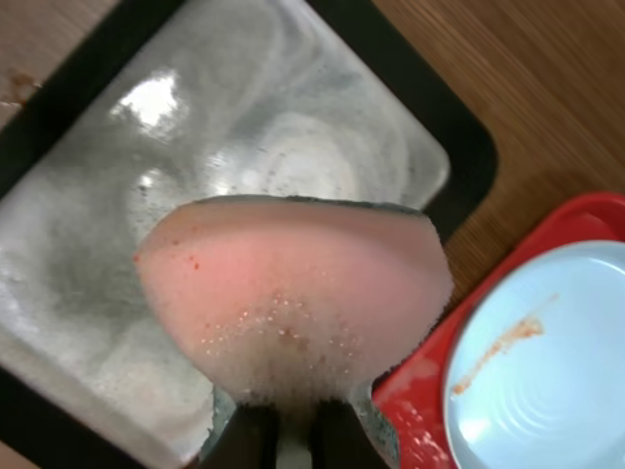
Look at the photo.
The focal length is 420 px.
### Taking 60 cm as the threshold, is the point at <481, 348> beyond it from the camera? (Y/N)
N

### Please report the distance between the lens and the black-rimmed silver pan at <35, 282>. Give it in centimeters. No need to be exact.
22 cm

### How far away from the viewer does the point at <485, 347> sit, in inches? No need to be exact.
11 in

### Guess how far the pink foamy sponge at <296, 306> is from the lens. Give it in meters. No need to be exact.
0.07 m

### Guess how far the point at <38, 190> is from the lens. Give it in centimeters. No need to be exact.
22 cm

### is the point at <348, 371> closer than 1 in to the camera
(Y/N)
N

